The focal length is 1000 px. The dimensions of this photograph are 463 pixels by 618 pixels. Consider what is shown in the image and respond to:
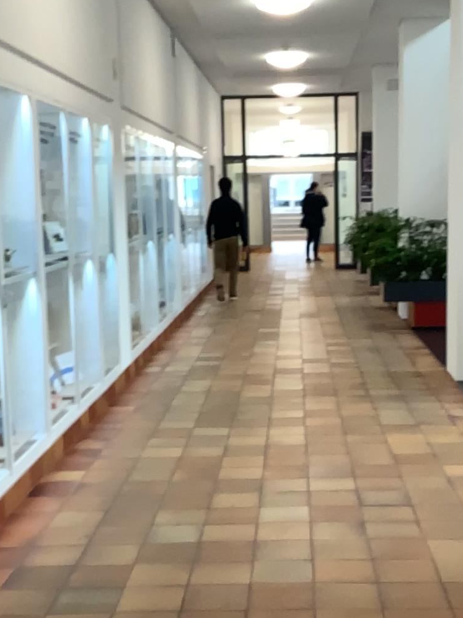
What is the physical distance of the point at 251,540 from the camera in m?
4.38

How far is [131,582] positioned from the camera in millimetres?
3963

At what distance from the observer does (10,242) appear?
5.02 metres

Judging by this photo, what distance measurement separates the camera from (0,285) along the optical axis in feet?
16.2

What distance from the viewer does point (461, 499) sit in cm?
484

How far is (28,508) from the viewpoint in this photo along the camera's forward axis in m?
4.91
